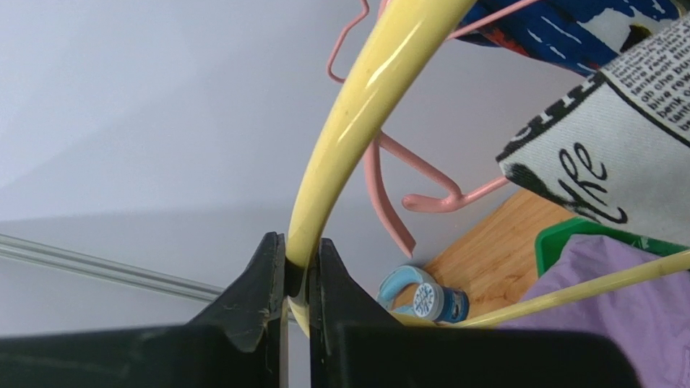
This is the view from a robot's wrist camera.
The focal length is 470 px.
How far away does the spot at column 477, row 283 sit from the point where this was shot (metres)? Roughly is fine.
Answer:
It's 0.81 metres away.
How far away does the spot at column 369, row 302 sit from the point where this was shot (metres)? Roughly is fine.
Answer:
It's 0.09 metres away.
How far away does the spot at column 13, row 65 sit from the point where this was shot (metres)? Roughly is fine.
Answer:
It's 0.58 metres away.
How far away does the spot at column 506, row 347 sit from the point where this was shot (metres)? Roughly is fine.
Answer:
It's 0.03 metres away.
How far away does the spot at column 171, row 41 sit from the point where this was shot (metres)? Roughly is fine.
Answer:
It's 0.56 metres away.
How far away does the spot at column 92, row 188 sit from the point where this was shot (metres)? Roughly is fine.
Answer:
It's 0.77 metres away.
